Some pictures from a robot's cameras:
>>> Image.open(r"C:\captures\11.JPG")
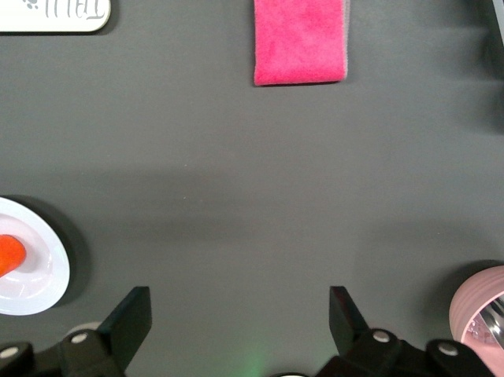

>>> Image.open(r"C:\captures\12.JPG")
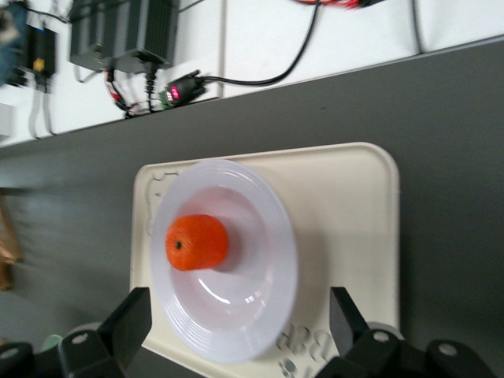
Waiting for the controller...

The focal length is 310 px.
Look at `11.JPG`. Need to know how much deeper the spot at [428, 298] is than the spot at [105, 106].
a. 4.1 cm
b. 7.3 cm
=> b
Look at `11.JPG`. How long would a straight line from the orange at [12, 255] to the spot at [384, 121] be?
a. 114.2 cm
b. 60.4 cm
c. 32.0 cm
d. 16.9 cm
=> b
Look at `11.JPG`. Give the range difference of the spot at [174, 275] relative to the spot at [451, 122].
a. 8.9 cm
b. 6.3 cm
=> a
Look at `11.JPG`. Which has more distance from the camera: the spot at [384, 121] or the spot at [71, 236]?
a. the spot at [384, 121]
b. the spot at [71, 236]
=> b
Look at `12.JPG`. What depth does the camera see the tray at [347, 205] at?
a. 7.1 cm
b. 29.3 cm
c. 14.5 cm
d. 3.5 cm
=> b
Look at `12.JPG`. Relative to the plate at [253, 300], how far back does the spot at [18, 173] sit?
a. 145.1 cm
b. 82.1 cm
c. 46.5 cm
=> c
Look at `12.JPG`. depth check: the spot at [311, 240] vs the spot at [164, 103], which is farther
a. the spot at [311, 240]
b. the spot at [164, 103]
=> b
